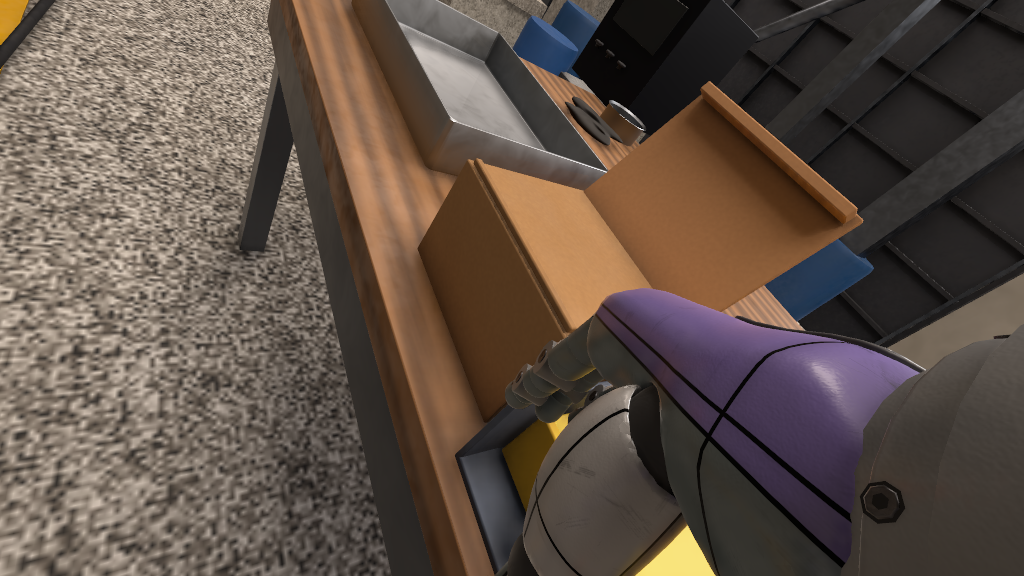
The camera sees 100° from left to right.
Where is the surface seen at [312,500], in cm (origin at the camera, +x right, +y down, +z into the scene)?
(-48.3, 51.4, 104.6)

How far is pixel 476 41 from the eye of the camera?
1.069 meters

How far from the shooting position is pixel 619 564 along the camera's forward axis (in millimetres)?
85

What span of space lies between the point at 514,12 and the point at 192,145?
3.130 metres

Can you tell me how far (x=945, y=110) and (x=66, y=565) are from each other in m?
5.322

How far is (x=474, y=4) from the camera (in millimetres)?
3593

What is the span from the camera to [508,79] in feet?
3.421

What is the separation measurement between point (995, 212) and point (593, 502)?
15.594ft

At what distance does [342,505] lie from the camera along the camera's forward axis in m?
1.073

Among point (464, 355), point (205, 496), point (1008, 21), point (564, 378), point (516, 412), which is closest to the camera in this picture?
point (564, 378)

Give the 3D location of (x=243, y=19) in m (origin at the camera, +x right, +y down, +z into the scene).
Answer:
(-1.460, -1.460, 2.350)

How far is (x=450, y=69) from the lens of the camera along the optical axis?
3.119 ft

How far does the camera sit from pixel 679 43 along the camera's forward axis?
1.397 m

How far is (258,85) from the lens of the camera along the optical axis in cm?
203.0

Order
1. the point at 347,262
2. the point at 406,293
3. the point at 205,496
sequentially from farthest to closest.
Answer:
the point at 205,496, the point at 347,262, the point at 406,293

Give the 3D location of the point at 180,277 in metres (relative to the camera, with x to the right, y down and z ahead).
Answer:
(-0.945, -0.030, 1.233)

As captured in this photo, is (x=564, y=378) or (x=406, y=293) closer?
(x=564, y=378)

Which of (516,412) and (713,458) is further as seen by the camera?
(516,412)

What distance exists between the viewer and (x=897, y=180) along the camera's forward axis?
3.613 m

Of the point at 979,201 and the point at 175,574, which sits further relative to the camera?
the point at 979,201

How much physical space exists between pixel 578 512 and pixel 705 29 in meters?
1.691

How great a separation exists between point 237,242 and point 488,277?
1.345m

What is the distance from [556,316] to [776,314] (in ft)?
3.132
